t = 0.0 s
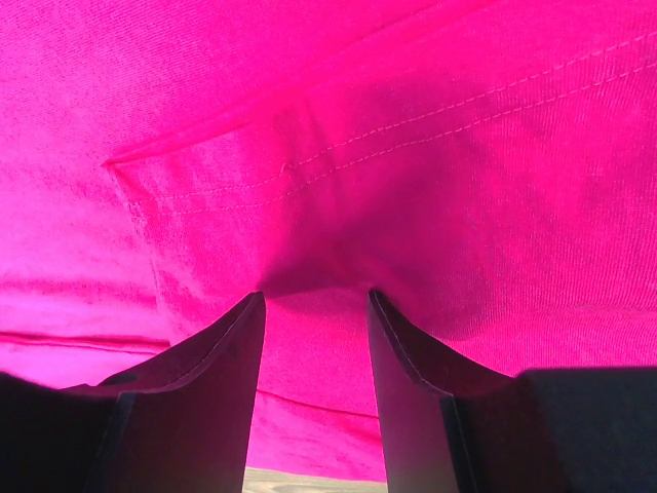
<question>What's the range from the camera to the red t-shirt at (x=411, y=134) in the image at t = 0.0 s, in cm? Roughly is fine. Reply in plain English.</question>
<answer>Judging by eye, the red t-shirt at (x=411, y=134) in the image at t = 0.0 s is 11 cm from the camera.</answer>
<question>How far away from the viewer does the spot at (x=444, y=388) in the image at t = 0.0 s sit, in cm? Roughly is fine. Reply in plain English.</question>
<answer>Judging by eye, the spot at (x=444, y=388) in the image at t = 0.0 s is 6 cm from the camera.</answer>
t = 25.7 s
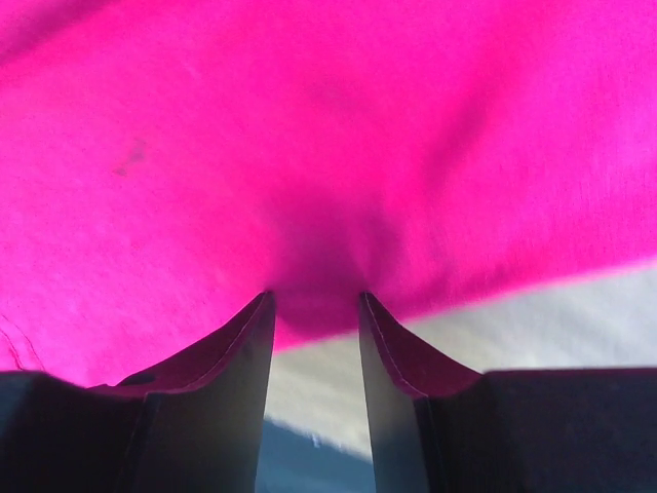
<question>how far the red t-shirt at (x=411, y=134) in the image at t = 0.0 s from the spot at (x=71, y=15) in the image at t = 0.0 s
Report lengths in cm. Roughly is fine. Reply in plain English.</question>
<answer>Measured point to point, the red t-shirt at (x=411, y=134) in the image at t = 0.0 s and the spot at (x=71, y=15) in the image at t = 0.0 s are 11 cm apart.</answer>
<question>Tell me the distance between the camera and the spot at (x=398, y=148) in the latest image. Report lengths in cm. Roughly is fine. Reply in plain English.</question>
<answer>In camera coordinates, the spot at (x=398, y=148) in the latest image has a depth of 12 cm.</answer>
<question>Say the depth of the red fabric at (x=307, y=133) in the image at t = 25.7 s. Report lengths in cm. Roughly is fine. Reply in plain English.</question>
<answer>The range from the camera to the red fabric at (x=307, y=133) in the image at t = 25.7 s is 12 cm.</answer>
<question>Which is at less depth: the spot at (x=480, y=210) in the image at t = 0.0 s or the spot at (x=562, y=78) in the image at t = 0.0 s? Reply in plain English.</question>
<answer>Between the spot at (x=480, y=210) in the image at t = 0.0 s and the spot at (x=562, y=78) in the image at t = 0.0 s, the one more in the foreground is the spot at (x=562, y=78) in the image at t = 0.0 s.</answer>
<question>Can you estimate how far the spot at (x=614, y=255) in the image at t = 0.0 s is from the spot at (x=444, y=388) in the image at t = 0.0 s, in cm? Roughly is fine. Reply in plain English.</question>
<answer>The spot at (x=444, y=388) in the image at t = 0.0 s and the spot at (x=614, y=255) in the image at t = 0.0 s are 8 cm apart.</answer>
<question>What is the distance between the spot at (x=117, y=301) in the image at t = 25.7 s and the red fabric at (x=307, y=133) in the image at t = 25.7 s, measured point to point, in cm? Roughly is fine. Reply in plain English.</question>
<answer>From the spot at (x=117, y=301) in the image at t = 25.7 s to the red fabric at (x=307, y=133) in the image at t = 25.7 s it is 11 cm.</answer>
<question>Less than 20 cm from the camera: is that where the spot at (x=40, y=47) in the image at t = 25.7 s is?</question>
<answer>yes</answer>
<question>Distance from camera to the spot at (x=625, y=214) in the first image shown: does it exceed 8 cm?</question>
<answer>yes</answer>
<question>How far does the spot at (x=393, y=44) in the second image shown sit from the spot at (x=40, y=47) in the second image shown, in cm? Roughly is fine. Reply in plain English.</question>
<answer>The 3D distance between the spot at (x=40, y=47) in the second image shown and the spot at (x=393, y=44) in the second image shown comes to 10 cm.</answer>
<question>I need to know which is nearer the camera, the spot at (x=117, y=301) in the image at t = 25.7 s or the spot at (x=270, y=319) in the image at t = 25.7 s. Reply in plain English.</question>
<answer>Looking at the spot at (x=117, y=301) in the image at t = 25.7 s and the spot at (x=270, y=319) in the image at t = 25.7 s, the camera sits closer to the spot at (x=270, y=319) in the image at t = 25.7 s.</answer>
